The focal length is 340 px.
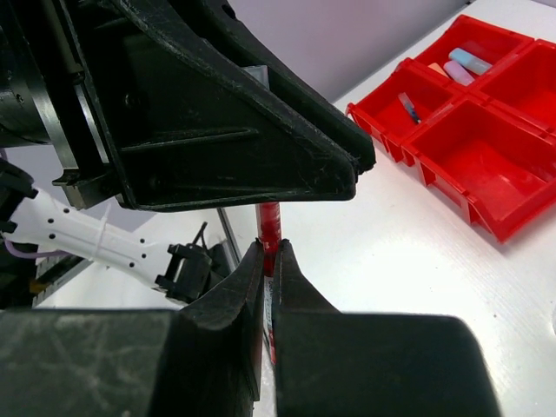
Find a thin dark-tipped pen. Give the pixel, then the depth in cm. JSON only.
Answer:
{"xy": [408, 106], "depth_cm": 61.3}

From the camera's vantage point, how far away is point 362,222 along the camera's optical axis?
553 millimetres

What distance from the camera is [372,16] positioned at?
0.679 m

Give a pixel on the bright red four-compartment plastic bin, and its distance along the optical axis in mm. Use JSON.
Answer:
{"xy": [452, 97], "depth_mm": 493}

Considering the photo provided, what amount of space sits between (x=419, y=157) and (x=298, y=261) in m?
0.252

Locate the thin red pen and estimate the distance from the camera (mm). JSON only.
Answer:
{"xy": [268, 224], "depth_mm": 141}

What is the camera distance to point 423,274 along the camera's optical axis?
46.7 centimetres

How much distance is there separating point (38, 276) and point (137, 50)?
111.0 cm

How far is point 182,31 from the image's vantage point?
10.6 cm

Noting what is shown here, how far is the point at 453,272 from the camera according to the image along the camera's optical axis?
45.0cm

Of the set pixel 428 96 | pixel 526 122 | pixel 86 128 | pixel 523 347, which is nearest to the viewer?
pixel 86 128

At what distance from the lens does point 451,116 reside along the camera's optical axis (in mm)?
488

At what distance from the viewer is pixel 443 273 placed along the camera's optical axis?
1.494ft

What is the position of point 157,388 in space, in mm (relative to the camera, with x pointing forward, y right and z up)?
(30, -11, -16)

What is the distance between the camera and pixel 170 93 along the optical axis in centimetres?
11.6

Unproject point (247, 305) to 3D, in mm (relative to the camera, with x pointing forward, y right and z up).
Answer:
(79, -9, -23)

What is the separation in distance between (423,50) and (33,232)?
0.676 m

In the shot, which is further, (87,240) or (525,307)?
(87,240)

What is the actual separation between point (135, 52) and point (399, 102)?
608mm

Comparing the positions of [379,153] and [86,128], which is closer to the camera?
[86,128]
